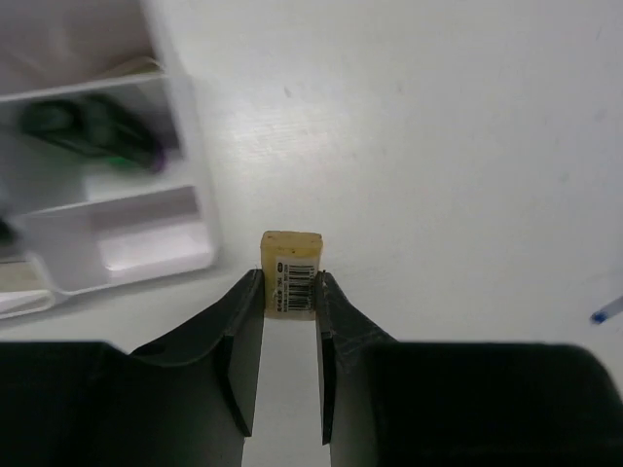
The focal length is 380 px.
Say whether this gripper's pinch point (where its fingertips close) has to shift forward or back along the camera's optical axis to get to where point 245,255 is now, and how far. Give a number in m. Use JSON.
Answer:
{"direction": "forward", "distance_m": 0.152}

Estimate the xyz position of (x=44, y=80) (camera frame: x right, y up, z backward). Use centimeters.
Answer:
(-17.3, 10.4, -25.1)

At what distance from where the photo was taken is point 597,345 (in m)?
0.339

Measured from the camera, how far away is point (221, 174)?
0.295m

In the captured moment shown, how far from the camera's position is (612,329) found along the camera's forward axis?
34.0cm

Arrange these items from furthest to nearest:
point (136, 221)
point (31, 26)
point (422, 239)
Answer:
point (422, 239) > point (136, 221) > point (31, 26)

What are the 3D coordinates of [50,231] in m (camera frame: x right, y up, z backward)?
(-0.150, 0.004, -0.223)

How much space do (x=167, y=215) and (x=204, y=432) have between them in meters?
0.245

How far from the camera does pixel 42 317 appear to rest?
0.288m

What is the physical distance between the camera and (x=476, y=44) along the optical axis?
310 mm

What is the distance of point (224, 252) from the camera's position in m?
0.299

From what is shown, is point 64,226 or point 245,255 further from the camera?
point 245,255

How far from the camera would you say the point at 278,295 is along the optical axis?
147 millimetres

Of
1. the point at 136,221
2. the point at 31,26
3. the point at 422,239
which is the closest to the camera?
the point at 31,26

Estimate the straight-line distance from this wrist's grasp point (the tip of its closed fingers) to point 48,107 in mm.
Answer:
142

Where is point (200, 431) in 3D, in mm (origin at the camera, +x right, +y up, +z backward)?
(-18, -33, -65)

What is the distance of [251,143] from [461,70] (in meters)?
0.182

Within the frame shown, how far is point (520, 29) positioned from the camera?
313mm

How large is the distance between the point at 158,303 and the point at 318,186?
15.5 centimetres

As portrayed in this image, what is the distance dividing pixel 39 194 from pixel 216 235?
0.118 metres

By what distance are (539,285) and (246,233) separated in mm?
256

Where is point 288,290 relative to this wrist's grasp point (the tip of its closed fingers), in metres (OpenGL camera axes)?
(-0.001, -0.004, 0.003)

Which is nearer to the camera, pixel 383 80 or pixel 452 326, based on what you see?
pixel 383 80

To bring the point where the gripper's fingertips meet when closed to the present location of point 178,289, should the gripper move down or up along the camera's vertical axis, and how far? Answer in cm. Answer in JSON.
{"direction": "down", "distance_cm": 2.4}

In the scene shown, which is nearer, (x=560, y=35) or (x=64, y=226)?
(x=64, y=226)

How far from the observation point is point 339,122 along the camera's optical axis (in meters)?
0.302

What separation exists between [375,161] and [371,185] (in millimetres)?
19
